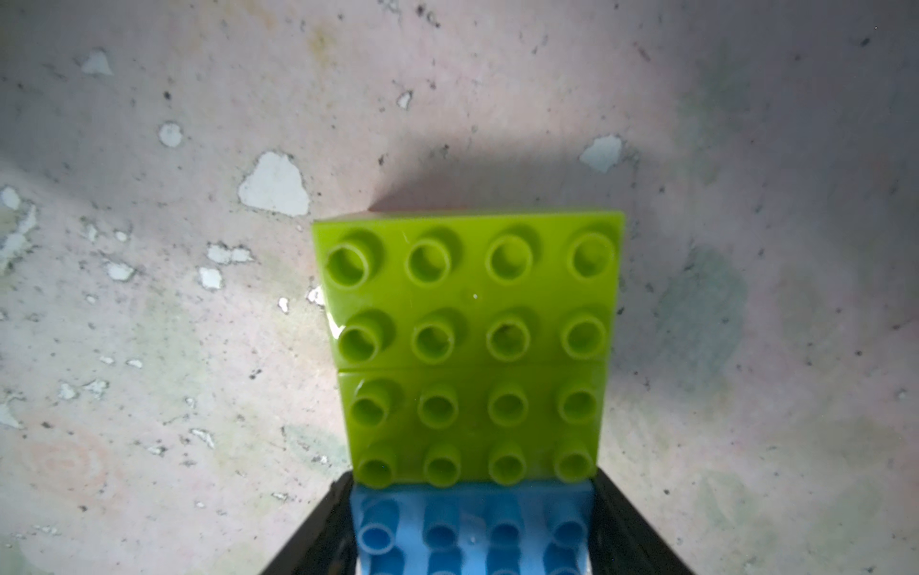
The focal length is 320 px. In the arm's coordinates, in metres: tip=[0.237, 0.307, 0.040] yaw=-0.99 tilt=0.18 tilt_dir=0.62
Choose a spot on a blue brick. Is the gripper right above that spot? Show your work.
Blue brick: pixel (461, 544)
Going straight down, the gripper lands at: (465, 481)
Gap right in the picture ≈ -0.001 m
Gap up in the picture ≈ -0.004 m
Picture right, in the arm's axes = (cos(yaw), sin(yaw)) = (cos(-0.99), sin(-0.99)) = (0.549, -0.836)
Picture up, in the arm's axes = (-sin(yaw), cos(yaw)) = (0.836, 0.549)
Move = gap right · picture right + gap up · picture up = -0.001 · (0.549, -0.836) + (-0.004) · (0.836, 0.549) = (-0.004, -0.001) m
Goal = tip + move = (0.237, 0.307) + (-0.004, -0.001) = (0.233, 0.306) m
Distance to move = √((-0.004)² + (-0.001)²) = 0.004 m
Lined up (within 0.02 m)? 0.004 < 0.02, so yes
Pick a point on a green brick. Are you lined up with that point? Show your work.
Green brick: pixel (502, 424)
Going straight down, the gripper lands at: (465, 481)
Gap right in the picture ≈ 0.008 m
Gap up in the picture ≈ 0.029 m
Picture right, in the arm's axes = (cos(yaw), sin(yaw)) = (cos(-0.99), sin(-0.99)) = (0.549, -0.836)
Picture up, in the arm's axes = (-sin(yaw), cos(yaw)) = (0.836, 0.549)
Move = gap right · picture right + gap up · picture up = 0.008 · (0.549, -0.836) + 0.029 · (0.836, 0.549) = (0.029, 0.009) m
Goal = tip + move = (0.237, 0.307) + (0.029, 0.009) = (0.266, 0.316) m
Distance to move = √(0.029² + 0.009²) = 0.030 m
Lined up (within 0.02 m)? 0.030 ≥ 0.02, so no
